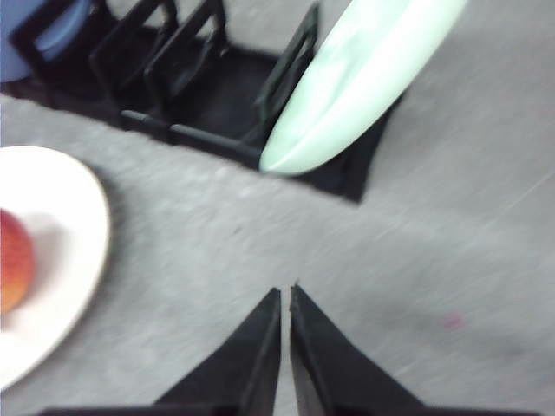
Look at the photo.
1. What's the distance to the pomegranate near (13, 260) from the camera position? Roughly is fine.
25 cm
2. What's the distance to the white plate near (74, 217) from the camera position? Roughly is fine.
31 cm
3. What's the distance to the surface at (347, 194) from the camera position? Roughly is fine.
29 cm
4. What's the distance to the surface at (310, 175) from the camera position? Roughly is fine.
29 cm
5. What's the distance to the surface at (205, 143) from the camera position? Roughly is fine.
32 cm
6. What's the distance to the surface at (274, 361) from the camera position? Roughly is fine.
10 cm
